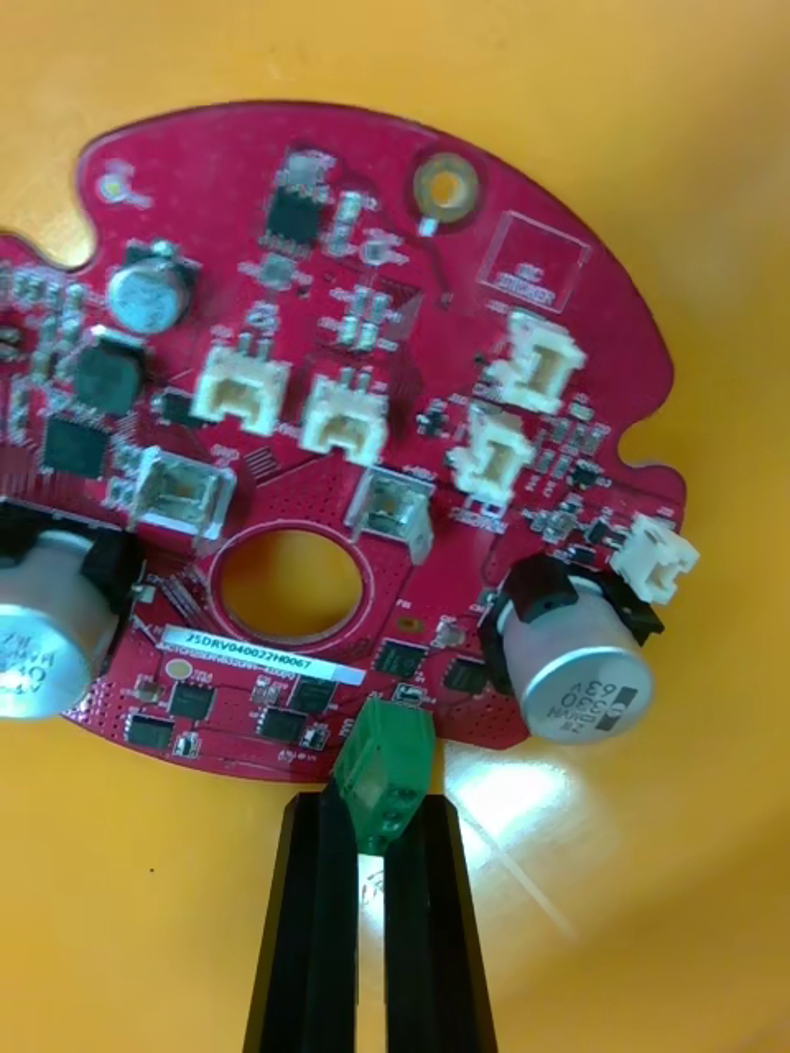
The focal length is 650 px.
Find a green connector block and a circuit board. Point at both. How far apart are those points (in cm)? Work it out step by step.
Green connector block: at (387, 762), depth ≈ 8.5 cm
Circuit board: at (362, 334), depth ≈ 7.5 cm
Gap across the image ≈ 5.4 cm
Depth gap = 8.5 - 7.5 = 1.0 cm
Total distance = √(gap across the image² + depth gap²) = √(5.4² + 1.0²) = 5.5 cm
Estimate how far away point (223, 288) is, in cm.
7.5
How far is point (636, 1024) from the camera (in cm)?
12.0
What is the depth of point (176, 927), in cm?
11.5
